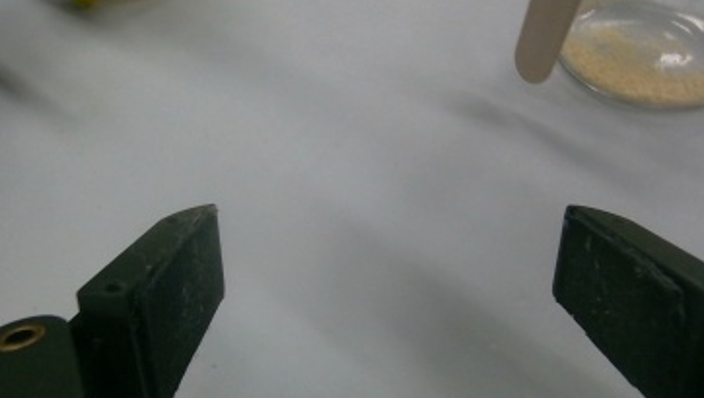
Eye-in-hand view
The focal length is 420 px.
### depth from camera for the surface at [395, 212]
Approximately 0.16 m.

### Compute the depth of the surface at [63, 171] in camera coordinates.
Approximately 0.20 m.

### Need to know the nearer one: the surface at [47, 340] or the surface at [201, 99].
The surface at [47, 340].

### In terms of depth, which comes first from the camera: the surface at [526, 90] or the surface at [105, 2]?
The surface at [526, 90].

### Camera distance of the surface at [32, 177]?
Approximately 0.20 m.

